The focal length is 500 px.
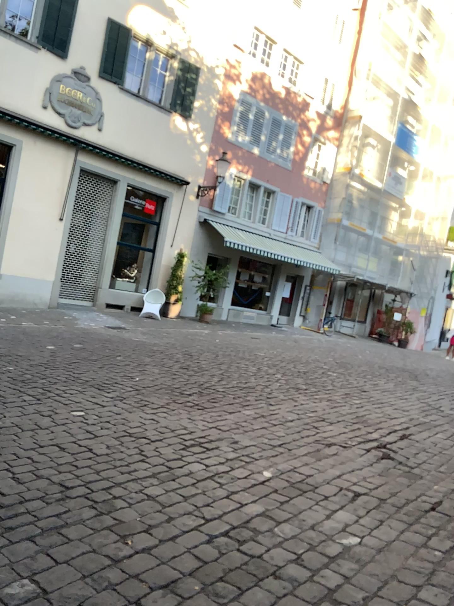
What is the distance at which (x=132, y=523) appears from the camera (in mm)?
2506

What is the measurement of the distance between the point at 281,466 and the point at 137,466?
3.37 ft

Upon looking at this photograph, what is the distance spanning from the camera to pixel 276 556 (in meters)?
2.33

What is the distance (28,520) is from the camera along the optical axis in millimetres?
2422

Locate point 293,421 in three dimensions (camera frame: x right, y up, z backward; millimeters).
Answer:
(658, -1225, -4871)

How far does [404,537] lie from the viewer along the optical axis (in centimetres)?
264

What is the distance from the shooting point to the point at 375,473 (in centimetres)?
362

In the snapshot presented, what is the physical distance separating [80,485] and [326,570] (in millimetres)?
1462

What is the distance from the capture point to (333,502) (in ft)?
9.90

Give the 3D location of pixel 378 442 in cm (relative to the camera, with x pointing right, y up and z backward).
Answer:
(137, -131, -446)

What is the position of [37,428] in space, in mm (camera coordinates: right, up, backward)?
(-1462, -1024, -3855)

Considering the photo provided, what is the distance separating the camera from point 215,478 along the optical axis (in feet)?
10.6

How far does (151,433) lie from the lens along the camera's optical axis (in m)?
4.04

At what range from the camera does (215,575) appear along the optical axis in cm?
214
